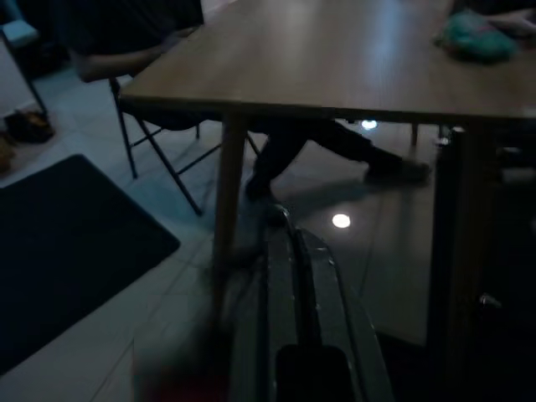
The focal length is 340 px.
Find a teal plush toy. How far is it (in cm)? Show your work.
Location: (467, 37)
Opposite edges: (447, 23), (503, 60)
Size in pixels = sqrt((503 - 447)^2 + (60 - 23)^2) = 67 px
Actual size ≈ 10.4 cm
Distance from the camera = focal length * actual size / size in pixels = 340 * 10.4 / 67 = 52.8 cm
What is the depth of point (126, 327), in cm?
95.7
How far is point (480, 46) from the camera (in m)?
0.479
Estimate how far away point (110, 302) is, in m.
1.013
